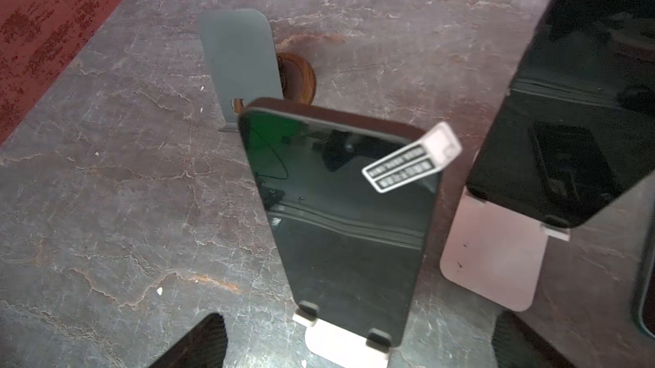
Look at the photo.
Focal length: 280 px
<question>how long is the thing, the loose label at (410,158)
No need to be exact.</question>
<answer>3 centimeters</answer>
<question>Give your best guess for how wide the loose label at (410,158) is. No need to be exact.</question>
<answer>1 centimeter</answer>
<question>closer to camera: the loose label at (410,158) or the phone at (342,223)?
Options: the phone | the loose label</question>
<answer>the loose label</answer>
